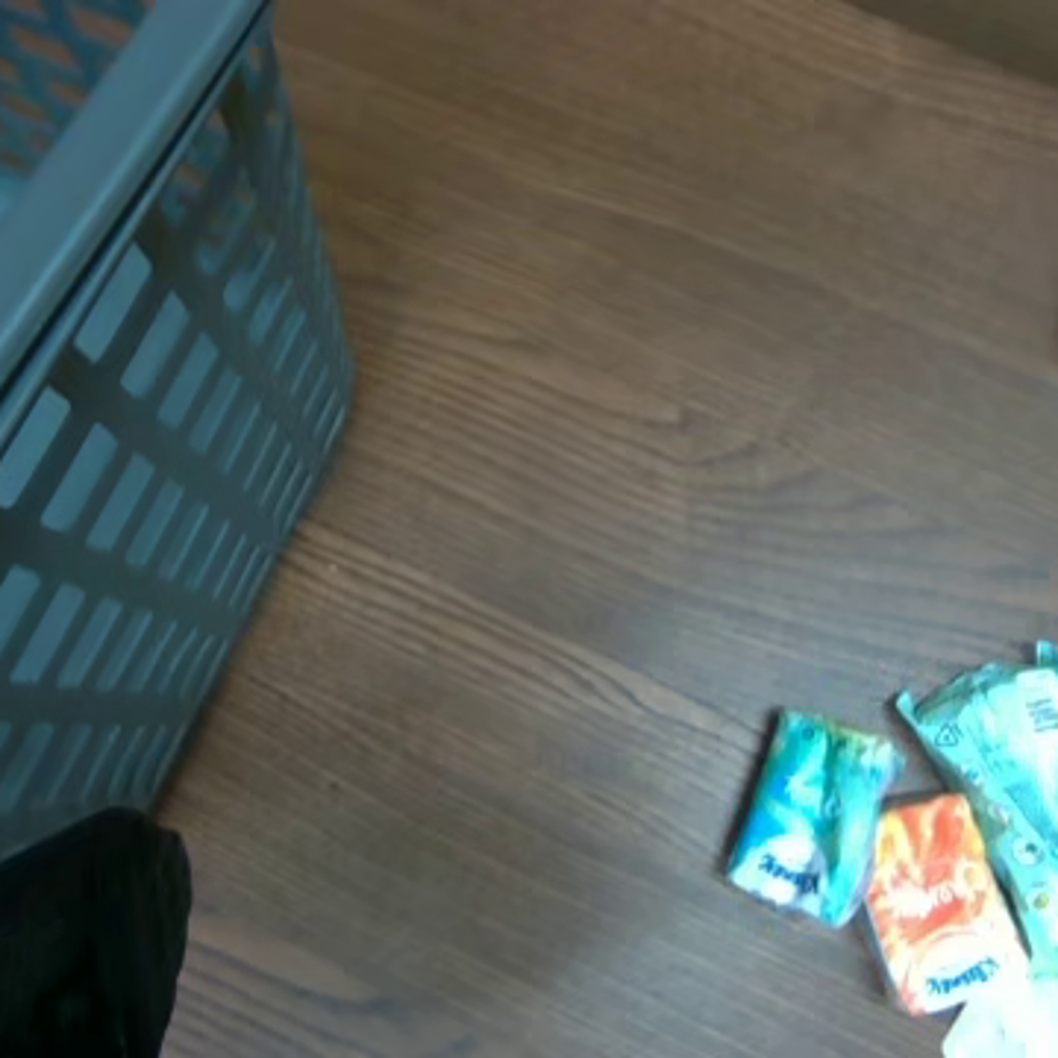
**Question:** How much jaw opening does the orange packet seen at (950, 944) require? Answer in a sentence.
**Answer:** A gripper closing on the orange packet seen at (950, 944) needs an opening of about 53 millimeters.

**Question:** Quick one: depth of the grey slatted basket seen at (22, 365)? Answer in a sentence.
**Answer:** Measured from the camera, the grey slatted basket seen at (22, 365) is 162 millimeters away.

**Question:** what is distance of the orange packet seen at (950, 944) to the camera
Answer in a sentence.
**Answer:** In camera coordinates, the orange packet seen at (950, 944) has a depth of 373 millimeters.

